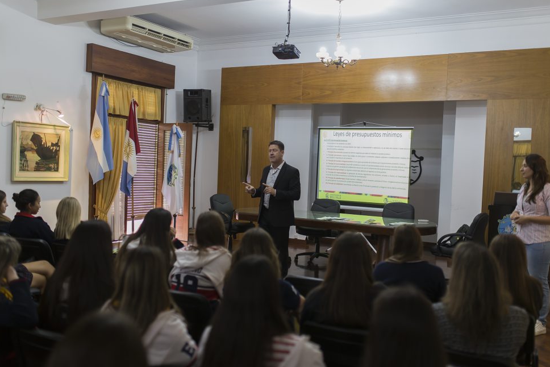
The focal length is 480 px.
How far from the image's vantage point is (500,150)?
6414 mm

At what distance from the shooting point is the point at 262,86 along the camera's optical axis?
311 inches

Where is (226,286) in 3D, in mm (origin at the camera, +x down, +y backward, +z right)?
(305, -1433, -144)

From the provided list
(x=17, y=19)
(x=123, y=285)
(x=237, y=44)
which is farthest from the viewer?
(x=237, y=44)

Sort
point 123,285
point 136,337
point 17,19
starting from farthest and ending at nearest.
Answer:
point 17,19
point 123,285
point 136,337

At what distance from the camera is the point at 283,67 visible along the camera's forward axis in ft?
25.3

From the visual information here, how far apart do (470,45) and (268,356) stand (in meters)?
6.40

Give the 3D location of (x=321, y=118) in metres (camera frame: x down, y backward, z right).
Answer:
(-1.14, -8.39, 0.82)

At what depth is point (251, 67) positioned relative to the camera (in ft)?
26.2

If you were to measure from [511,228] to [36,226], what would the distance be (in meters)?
4.94

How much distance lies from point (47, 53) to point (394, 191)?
5107mm

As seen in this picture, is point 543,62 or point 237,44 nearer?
point 543,62

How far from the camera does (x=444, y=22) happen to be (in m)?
6.69

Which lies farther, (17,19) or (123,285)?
(17,19)

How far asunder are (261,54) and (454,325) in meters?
6.86

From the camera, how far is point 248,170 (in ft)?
26.0

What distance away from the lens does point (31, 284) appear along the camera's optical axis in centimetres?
332

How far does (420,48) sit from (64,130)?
505 centimetres

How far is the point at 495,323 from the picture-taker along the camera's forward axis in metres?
1.76

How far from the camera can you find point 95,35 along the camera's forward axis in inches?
265

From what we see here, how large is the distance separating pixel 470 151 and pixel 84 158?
5.45 metres

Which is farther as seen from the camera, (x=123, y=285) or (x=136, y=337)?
(x=123, y=285)

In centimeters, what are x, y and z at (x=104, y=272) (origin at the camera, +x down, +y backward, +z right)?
(39, -209, -74)
